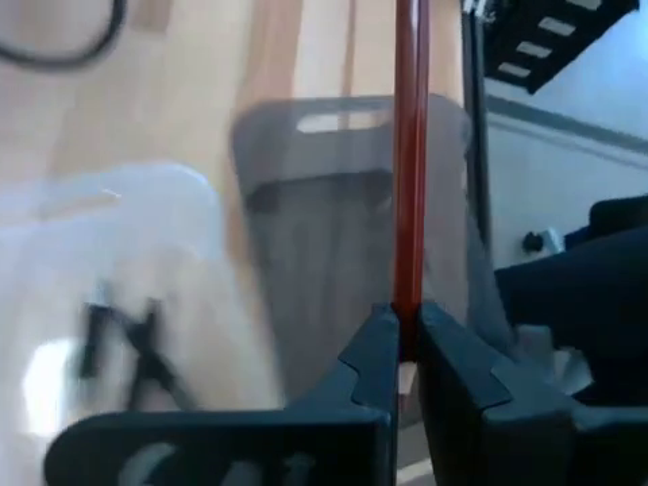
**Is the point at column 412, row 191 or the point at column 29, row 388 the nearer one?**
The point at column 412, row 191.

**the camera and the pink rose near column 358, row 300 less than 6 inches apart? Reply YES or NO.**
This photo doesn't show any pink rose.

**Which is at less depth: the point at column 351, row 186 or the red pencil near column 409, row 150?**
The red pencil near column 409, row 150.

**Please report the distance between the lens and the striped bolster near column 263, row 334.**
I'd need a view that shows the striped bolster, and this one doesn't.

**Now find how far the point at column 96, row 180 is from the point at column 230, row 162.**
About 3 inches.

